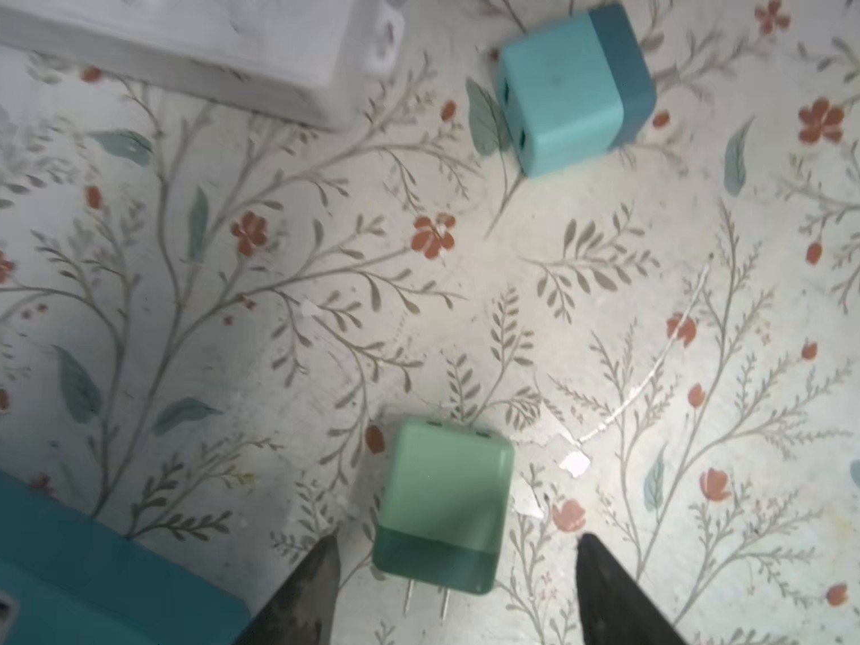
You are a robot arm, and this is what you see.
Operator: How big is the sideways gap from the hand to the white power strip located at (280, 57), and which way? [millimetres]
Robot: Best guess: 58 millimetres left.
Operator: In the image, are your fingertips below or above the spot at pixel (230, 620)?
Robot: The fingertips appear above the spot at pixel (230, 620) in the image.
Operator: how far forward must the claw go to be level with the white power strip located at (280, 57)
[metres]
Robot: Something like 0.096 metres.
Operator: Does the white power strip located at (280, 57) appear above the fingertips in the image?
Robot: Yes.
